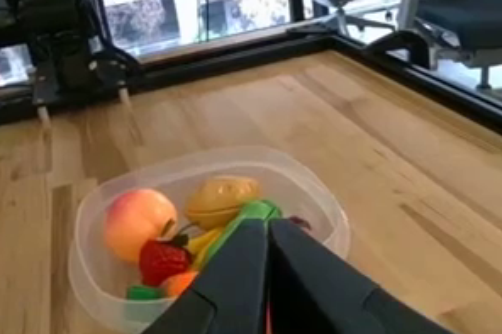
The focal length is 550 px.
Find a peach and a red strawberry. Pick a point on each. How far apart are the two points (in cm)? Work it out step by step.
Peach: at (143, 212), depth ≈ 38.6 cm
Red strawberry: at (165, 258), depth ≈ 35.7 cm
Gap across the image ≈ 3.2 cm
Depth gap = 38.6 − 35.7 = 2.9 cm
Straight-line distance = √(gap across the image² + depth gap²) = √(3.2² + 2.9²) = 4.3 cm
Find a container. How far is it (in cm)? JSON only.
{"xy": [100, 275], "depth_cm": 37.2}
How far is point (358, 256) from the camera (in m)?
0.38
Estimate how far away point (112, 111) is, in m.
0.73
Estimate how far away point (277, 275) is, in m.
0.09
